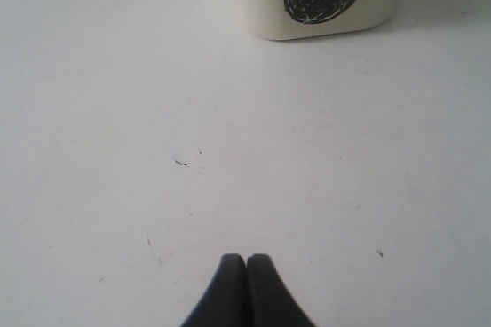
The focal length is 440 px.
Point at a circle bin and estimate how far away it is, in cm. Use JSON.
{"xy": [316, 3], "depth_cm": 33.5}
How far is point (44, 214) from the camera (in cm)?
30.1
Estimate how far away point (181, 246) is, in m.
0.276
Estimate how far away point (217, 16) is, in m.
0.423
